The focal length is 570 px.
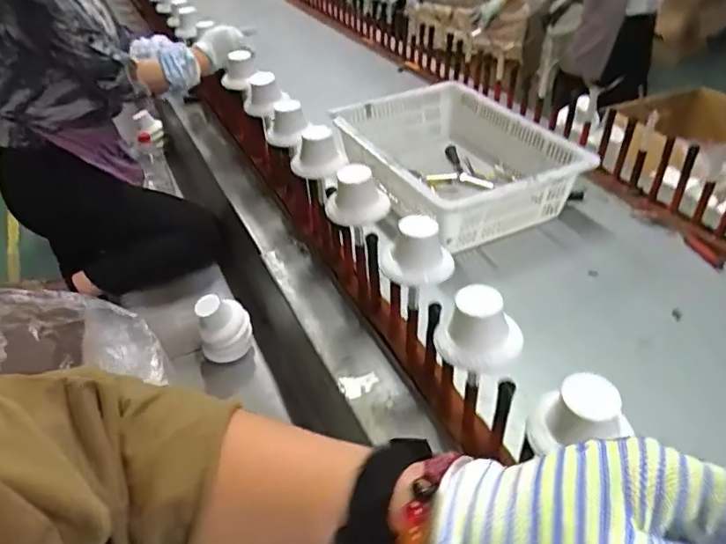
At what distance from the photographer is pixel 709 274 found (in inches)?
40.90

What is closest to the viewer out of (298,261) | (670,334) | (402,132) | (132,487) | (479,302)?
(132,487)

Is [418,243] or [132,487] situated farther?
[418,243]

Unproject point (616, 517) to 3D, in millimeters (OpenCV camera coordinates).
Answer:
(92, 89, 206)

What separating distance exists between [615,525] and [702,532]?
33mm

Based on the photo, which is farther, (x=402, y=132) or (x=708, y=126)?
(x=708, y=126)

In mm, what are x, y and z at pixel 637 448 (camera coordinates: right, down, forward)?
(106, 68, 219)

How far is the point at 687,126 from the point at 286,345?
1.572 m

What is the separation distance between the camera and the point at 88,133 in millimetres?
1326

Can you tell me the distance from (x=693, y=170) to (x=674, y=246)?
15.1cm

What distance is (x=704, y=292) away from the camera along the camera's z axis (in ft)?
3.272

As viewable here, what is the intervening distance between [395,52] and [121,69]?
1298 mm

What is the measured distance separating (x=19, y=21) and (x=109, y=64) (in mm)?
186

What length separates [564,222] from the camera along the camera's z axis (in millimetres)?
1161

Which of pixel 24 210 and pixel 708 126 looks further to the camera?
pixel 708 126

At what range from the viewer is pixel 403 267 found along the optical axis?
28.47 inches

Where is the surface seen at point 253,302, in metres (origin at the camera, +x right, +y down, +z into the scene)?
(-0.259, 0.072, 1.336)

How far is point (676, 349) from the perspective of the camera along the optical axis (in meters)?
0.912

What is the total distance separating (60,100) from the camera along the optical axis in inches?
49.37

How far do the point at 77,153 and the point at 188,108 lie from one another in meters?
0.481

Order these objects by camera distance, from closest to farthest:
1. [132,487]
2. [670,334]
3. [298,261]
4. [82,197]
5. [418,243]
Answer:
1. [132,487]
2. [418,243]
3. [670,334]
4. [298,261]
5. [82,197]

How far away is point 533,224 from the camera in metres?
1.164

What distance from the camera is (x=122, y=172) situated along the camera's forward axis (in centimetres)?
135.9
